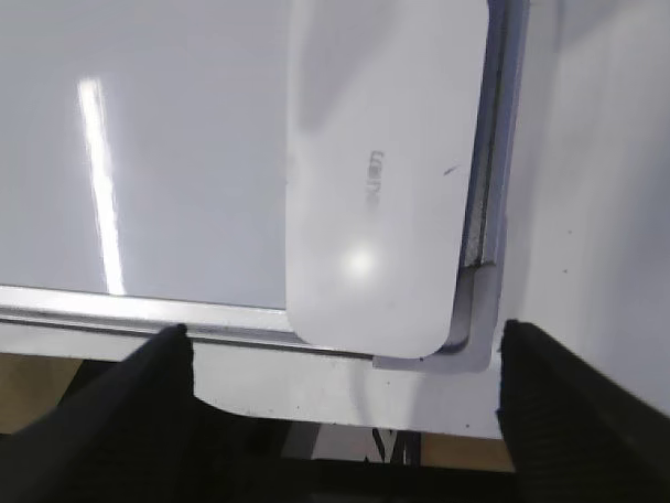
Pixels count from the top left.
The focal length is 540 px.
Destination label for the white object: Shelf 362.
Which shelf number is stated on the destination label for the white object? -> The destination label states shelf number 362.
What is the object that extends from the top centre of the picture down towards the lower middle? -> It is a flat, white, elongated object with rounded corners and faint grey markings on its face.
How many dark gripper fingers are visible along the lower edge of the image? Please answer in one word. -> Two
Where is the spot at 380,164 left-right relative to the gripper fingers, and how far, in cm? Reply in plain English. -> I'd say 1.3 cm to the right.
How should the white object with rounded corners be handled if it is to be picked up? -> It should be grasped gently by its two long sides and lifted without scraping the surface beneath it.
